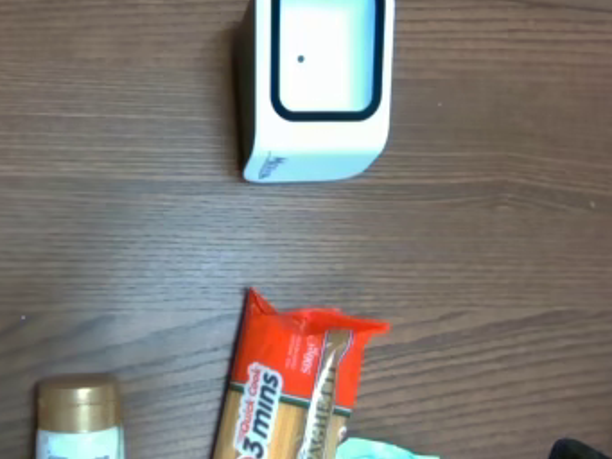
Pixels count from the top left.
How far away from the viewer does the spot at <13, 368> sit? Give it in centimetres. 34.1
Check: the spot at <469, 43> nearer than 100 centimetres to camera? Answer yes or no. Yes.
Check: the spot at <174, 140> nearer than 30 centimetres to camera? Answer yes or no. No.
How much distance separates the camera from the spot at <8, 135>? Give it in centimetres. 36.7
At what distance from the camera does the spot at <158, 34> appear? Give it in centimetres. 41.4
If you measured from the camera, would the spot at <90, 438> or the spot at <609, 345> be closer? spot at <90, 438>
